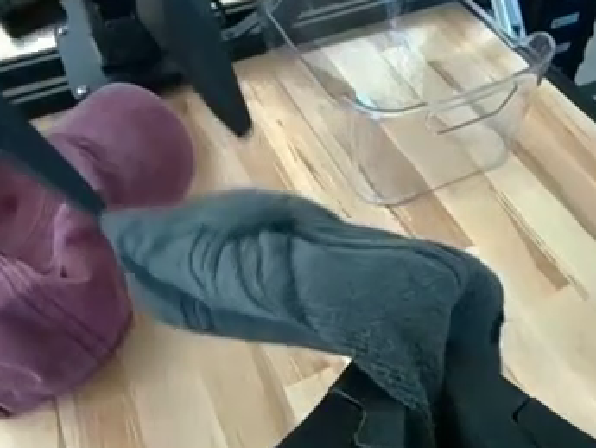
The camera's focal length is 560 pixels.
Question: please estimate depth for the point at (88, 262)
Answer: I'd estimate 371mm.

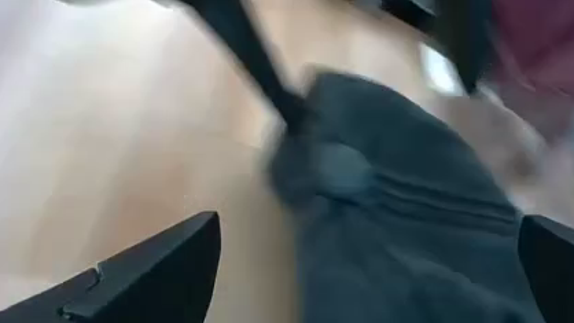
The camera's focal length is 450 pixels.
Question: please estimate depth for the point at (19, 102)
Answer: I'd estimate 218mm.

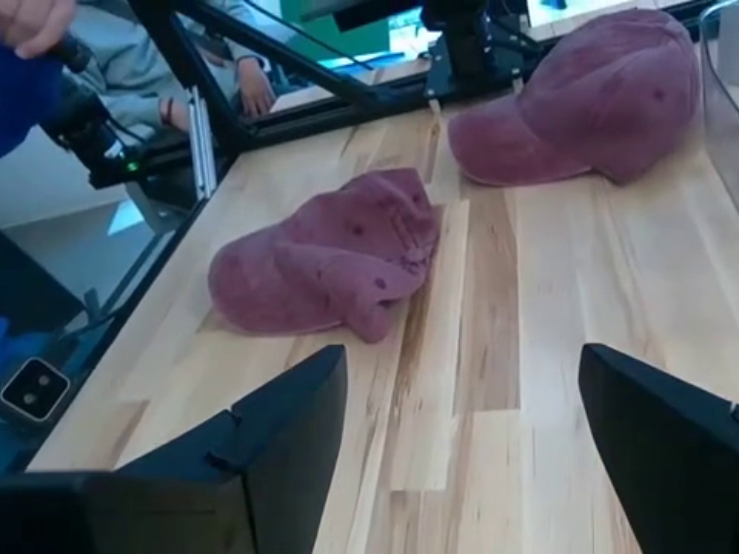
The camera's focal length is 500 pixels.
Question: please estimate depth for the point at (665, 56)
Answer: I'd estimate 400mm.

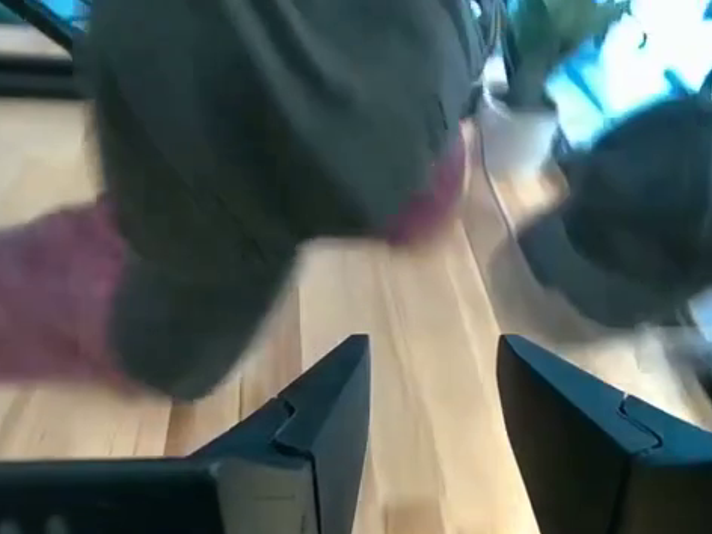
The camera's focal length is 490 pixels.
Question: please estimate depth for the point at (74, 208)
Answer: I'd estimate 393mm.

